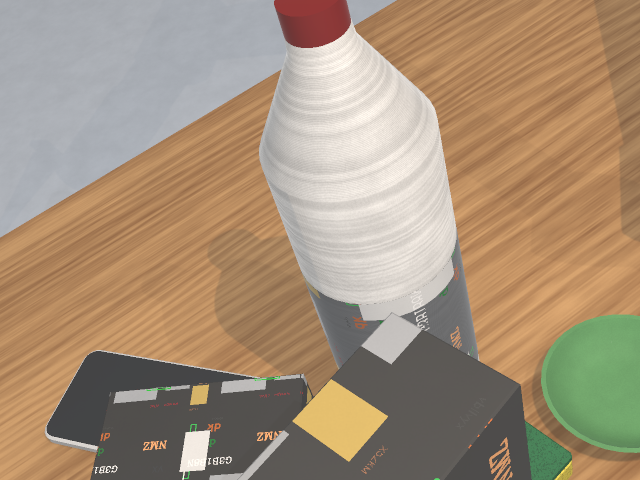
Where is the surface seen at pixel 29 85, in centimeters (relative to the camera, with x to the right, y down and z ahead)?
(-81.3, -43.2, 250.0)

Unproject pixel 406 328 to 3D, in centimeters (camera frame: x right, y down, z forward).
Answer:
(2.9, 2.9, 29.5)

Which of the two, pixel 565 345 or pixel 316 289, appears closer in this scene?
pixel 316 289

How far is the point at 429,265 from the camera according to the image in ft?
1.48

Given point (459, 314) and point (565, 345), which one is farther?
point (565, 345)

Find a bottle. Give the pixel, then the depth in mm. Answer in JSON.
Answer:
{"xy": [362, 185], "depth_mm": 399}

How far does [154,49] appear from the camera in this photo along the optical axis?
247.6cm

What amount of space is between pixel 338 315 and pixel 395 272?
5.1 cm

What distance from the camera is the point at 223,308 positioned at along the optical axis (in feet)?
2.25

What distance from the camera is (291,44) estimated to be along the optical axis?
381 mm

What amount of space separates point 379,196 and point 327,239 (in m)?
0.04

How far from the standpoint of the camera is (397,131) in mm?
399

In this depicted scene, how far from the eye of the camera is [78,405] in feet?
2.12

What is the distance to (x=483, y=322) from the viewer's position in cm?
62.4

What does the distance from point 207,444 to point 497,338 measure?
27.5 centimetres

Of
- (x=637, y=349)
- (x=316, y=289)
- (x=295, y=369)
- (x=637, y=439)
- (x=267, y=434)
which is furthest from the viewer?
(x=295, y=369)

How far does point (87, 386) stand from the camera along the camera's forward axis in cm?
65.6

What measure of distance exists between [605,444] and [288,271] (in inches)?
10.91
